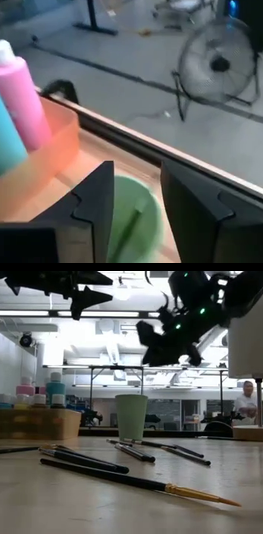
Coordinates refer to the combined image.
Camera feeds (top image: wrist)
Question: fingertips to the dark brush seen at (x=127, y=232) under 20 centimetres?
Options: No | Yes
Answer: Yes

